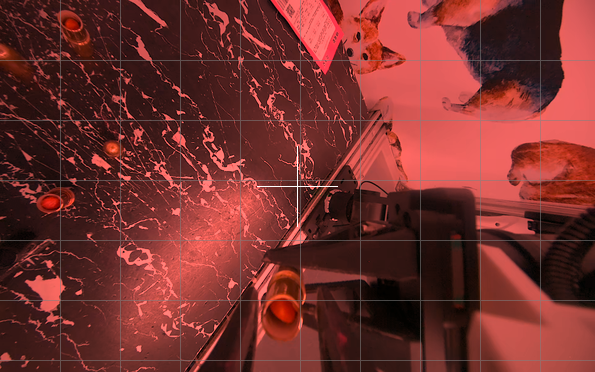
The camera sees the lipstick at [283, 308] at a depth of 0.106 meters.
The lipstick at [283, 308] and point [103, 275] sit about 0.280 meters from each other.
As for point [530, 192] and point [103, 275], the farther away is point [530, 192].
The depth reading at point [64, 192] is 0.205 meters.
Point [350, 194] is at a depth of 0.447 meters.
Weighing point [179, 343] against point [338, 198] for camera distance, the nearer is point [179, 343].
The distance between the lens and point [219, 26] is 0.319 meters.
